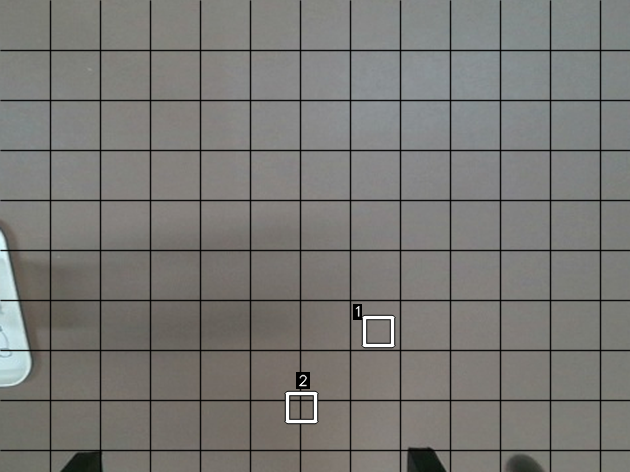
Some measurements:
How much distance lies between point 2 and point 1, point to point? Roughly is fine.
139 millimeters
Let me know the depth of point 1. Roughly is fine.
618 millimeters
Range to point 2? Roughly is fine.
638 millimeters
